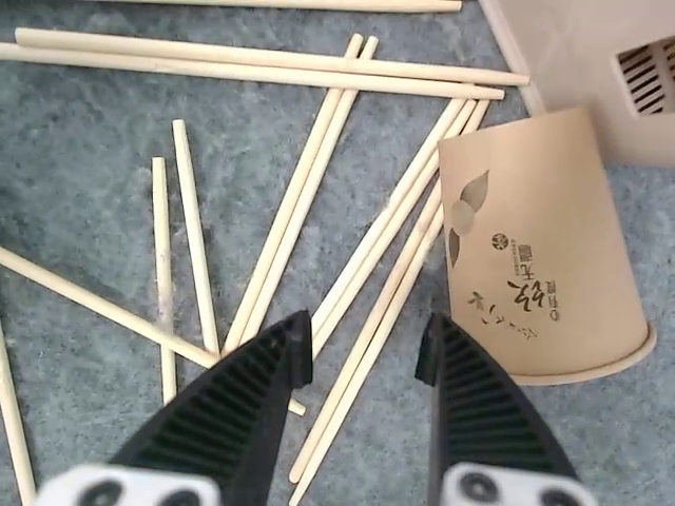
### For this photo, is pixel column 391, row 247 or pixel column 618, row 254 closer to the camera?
pixel column 618, row 254

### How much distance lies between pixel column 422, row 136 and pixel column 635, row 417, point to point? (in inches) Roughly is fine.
7 in

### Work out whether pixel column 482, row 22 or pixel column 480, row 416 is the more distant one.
pixel column 482, row 22

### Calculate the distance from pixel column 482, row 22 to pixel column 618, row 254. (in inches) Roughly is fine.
4 in

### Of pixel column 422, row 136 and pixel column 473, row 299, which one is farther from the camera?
pixel column 422, row 136

